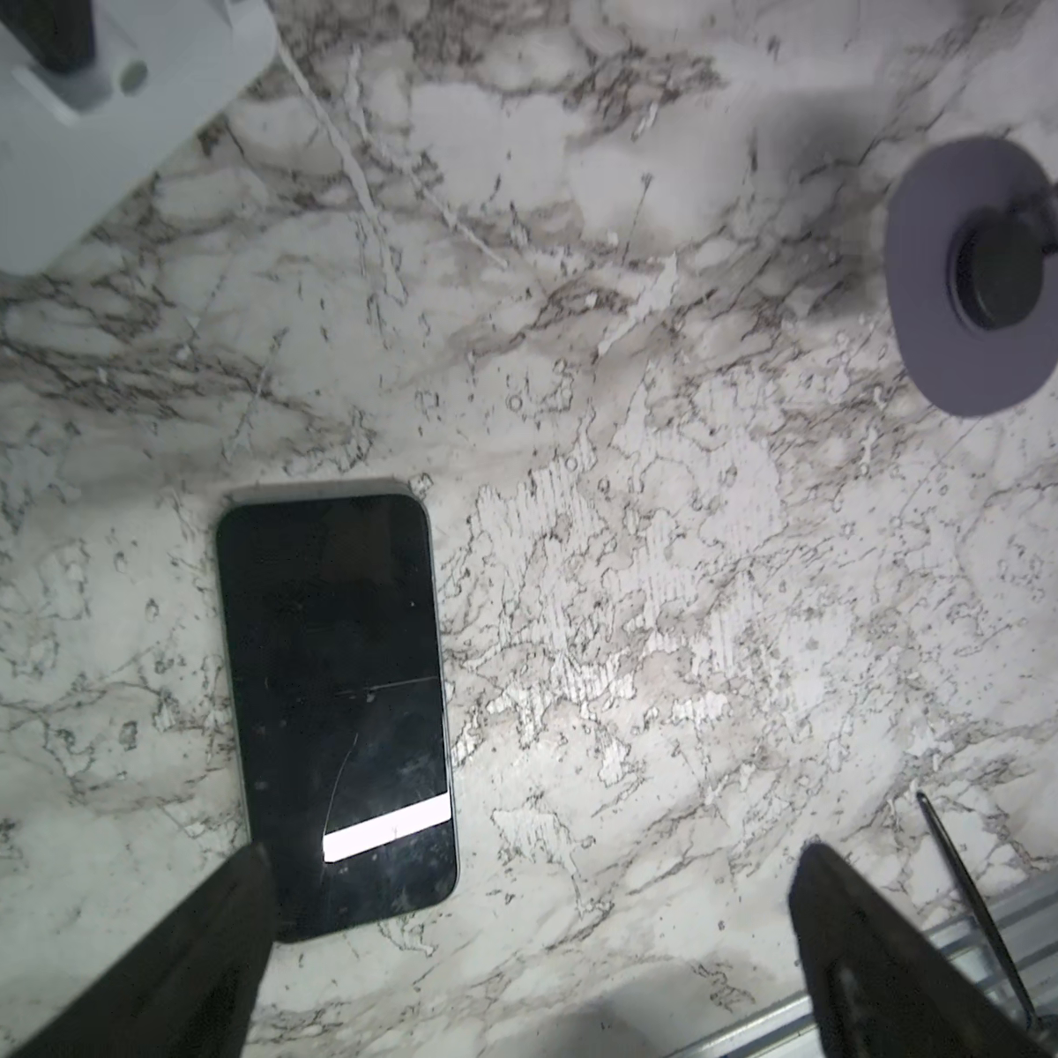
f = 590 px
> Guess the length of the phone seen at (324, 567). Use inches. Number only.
6
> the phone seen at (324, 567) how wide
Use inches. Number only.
3
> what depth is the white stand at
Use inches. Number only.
7
